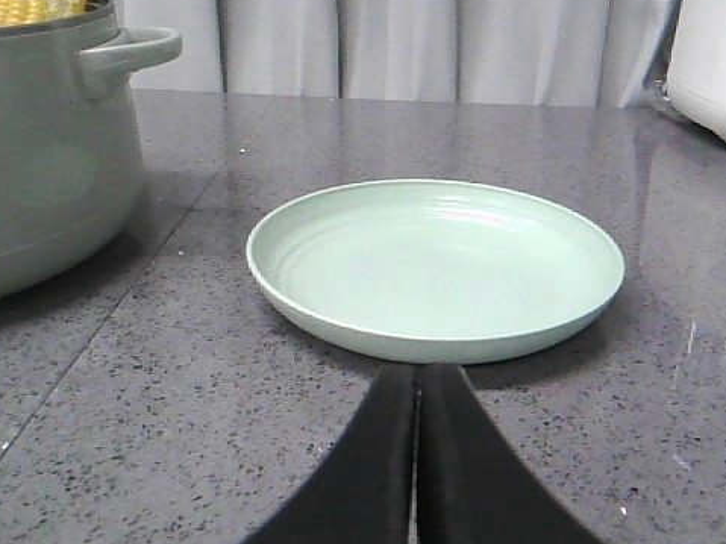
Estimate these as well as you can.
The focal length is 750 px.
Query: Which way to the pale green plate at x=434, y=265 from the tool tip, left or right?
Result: right
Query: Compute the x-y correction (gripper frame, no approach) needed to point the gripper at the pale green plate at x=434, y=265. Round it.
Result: right by 0.01 metres, then down by 0.10 metres
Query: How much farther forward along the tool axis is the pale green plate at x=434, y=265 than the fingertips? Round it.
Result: approximately 0.29 metres
